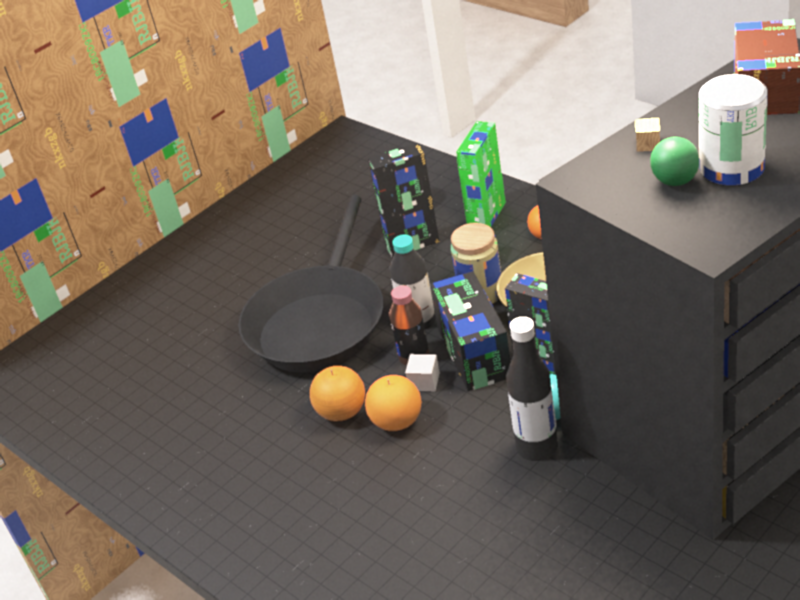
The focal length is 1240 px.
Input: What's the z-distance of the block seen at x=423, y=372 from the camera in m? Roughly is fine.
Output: 1.9 m or so.
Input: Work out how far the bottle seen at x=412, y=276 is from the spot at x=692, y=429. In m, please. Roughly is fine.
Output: Roughly 0.6 m.
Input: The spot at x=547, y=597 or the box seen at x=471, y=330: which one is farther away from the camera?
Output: The box seen at x=471, y=330.
